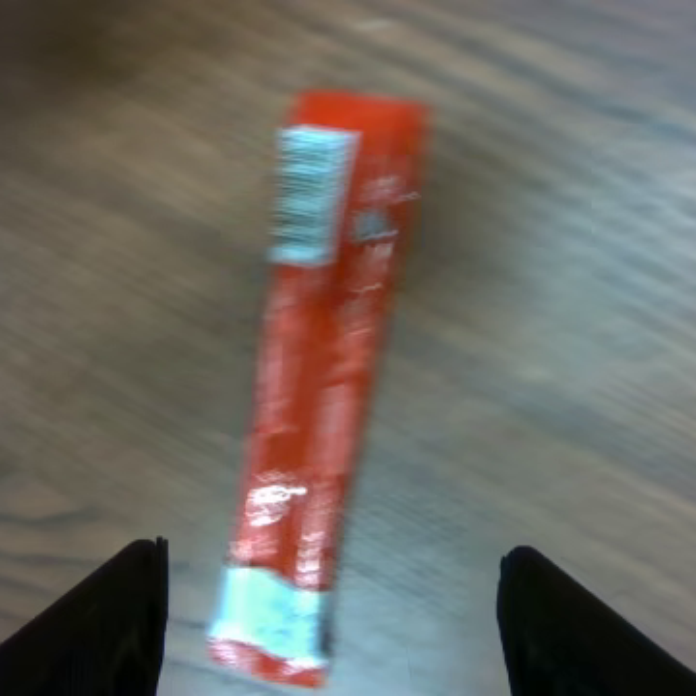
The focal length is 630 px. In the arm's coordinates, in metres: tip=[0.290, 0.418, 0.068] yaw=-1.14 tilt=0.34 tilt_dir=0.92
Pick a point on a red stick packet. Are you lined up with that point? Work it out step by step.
Red stick packet: pixel (350, 136)
Where the gripper would land: (385, 443)
Offset right in the image ≈ -0.010 m
Offset up in the image ≈ 0.079 m
Image right, in the arm's axes = (cos(yaw), sin(yaw)) = (cos(-1.14), sin(-1.14)) = (0.418, -0.909)
Image up, in the arm's axes = (-sin(yaw), cos(yaw)) = (0.909, 0.418)
Move = offset right × image right + offset up × image up = -0.010 × (0.418, -0.909) + 0.079 × (0.909, 0.418) = (0.068, 0.042) m
Goal = tip + move = (0.290, 0.418) + (0.068, 0.042) = (0.358, 0.460) m
Distance to move = √(0.068² + 0.042²) = 0.080 m
Lined up (within 0.02 m)? 0.080 ≥ 0.02, so no
